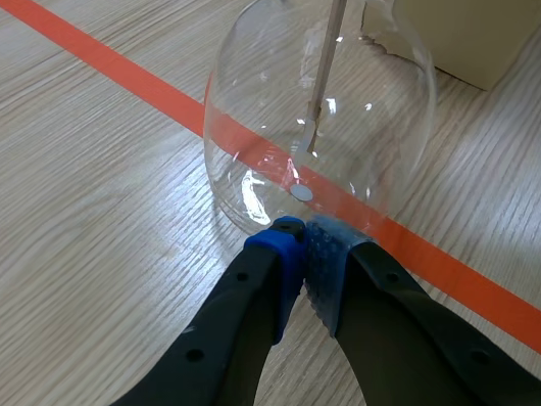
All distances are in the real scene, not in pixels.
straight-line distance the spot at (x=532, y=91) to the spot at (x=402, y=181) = 0.13m
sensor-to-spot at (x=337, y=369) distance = 0.16m
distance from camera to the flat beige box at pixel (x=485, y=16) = 0.24m
